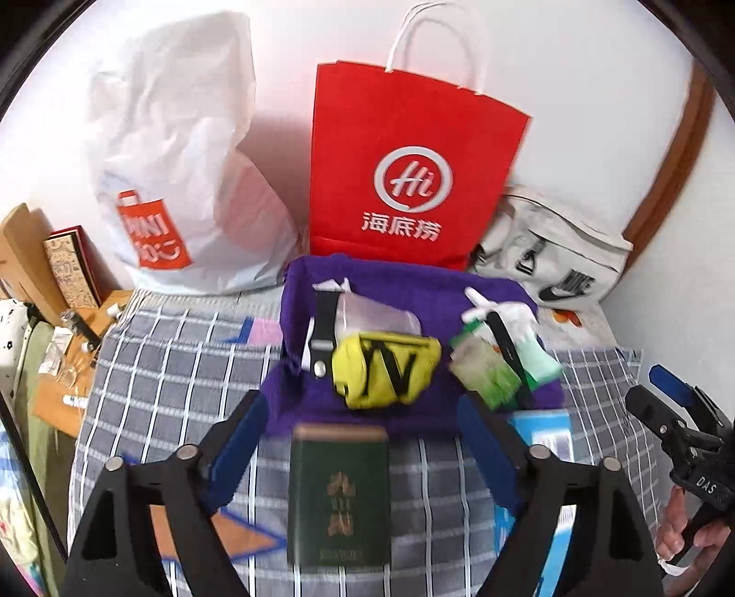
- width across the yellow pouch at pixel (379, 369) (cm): 7
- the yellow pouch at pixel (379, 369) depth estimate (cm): 27
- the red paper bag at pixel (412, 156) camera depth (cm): 26
